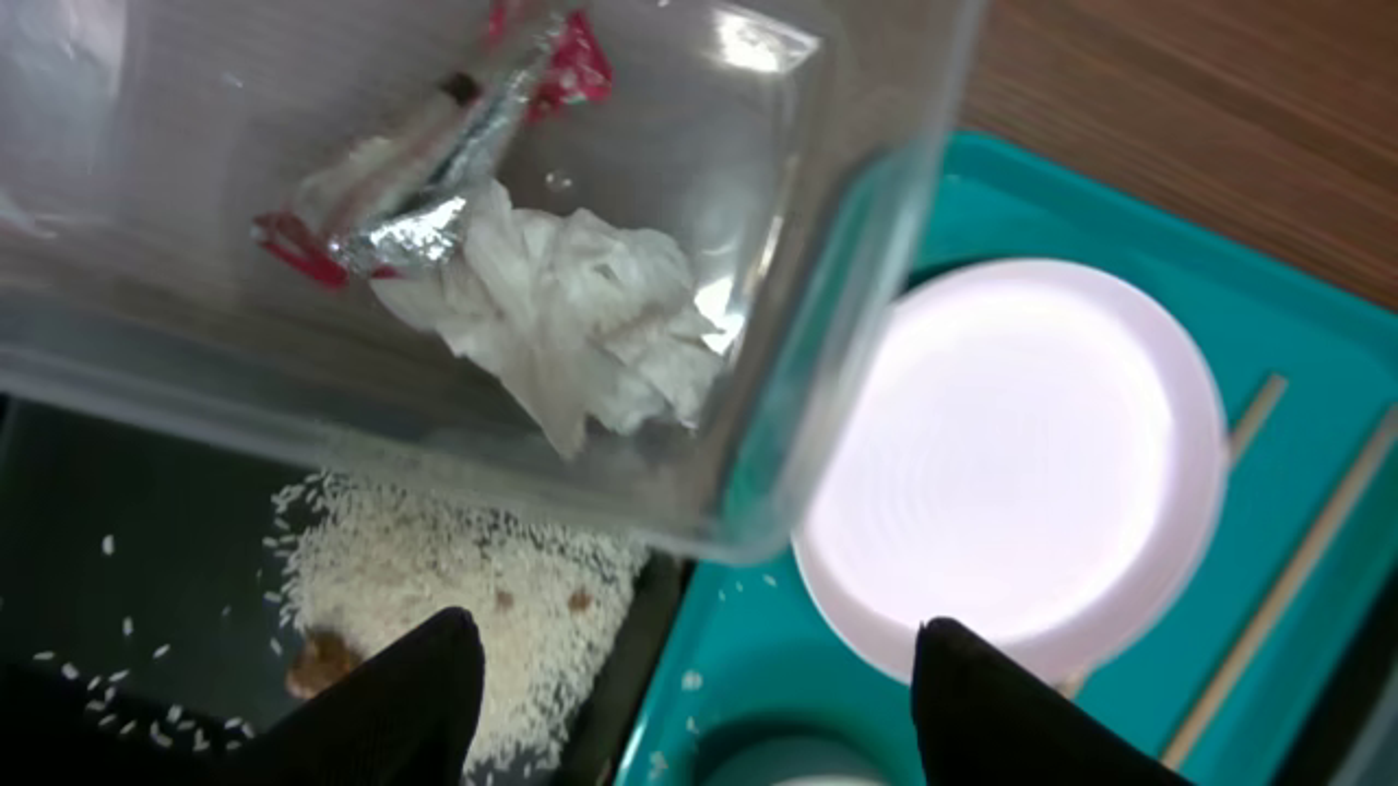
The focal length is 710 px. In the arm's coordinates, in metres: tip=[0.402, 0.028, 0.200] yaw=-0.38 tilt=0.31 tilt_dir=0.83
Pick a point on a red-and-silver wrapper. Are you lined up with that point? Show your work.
Red-and-silver wrapper: at (365, 221)
Going straight down, the gripper lands at: (645, 413)
Gap right in the image ≈ -0.085 m
Gap up in the image ≈ 0.064 m
Image right, in the arm's axes = (cos(yaw), sin(yaw)) = (cos(-0.38), sin(-0.38)) = (0.929, -0.371)
Image up, in the arm's axes = (-sin(yaw), cos(yaw)) = (0.371, 0.929)
Move = gap right · image right + gap up · image up = -0.085 · (0.929, -0.371) + 0.064 · (0.371, 0.929) = (-0.055, 0.091) m
New position = tip + move = (0.402, 0.028) + (-0.055, 0.091) = (0.347, 0.119) m
Distance to move = √((-0.055)² + 0.091²) = 0.106 m
Lined up (within 0.02 m)? 0.106 ≥ 0.02, so no
